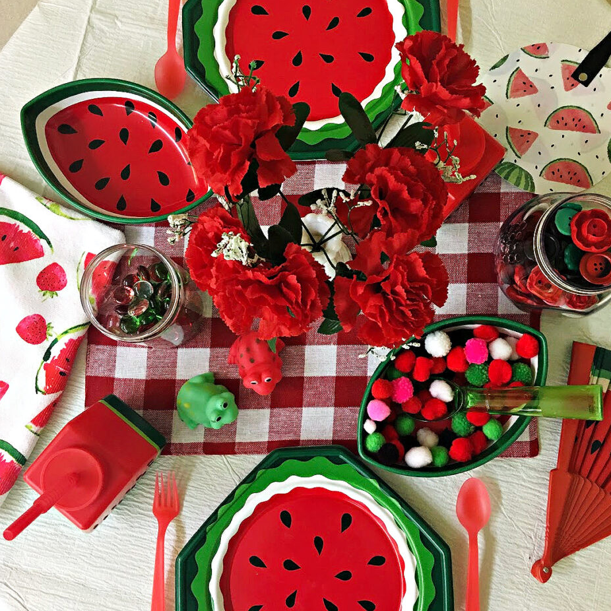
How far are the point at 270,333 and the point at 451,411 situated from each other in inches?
16.9

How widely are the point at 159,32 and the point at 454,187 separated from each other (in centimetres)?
54

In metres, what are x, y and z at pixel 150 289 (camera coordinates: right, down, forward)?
(-0.22, -0.02, 0.79)

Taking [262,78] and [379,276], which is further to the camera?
[262,78]

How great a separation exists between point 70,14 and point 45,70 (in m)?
0.10

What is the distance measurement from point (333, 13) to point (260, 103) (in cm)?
55

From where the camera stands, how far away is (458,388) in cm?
77

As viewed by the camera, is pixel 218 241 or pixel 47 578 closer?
pixel 218 241

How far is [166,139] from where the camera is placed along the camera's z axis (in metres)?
0.88

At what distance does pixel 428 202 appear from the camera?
428 millimetres

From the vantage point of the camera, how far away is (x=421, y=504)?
32.1 inches

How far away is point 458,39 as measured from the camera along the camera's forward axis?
859mm

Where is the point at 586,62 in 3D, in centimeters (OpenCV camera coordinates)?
(42, -37, 82)

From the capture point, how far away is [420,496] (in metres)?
0.82

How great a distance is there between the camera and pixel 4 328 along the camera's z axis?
86 centimetres

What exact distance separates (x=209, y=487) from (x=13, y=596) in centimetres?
33

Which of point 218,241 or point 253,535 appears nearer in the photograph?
point 218,241

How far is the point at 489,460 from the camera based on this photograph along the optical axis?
0.76m

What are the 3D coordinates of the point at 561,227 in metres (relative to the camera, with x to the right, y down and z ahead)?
(0.32, -0.10, 0.68)

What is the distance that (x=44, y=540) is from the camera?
845 millimetres

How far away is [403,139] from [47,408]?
660 mm
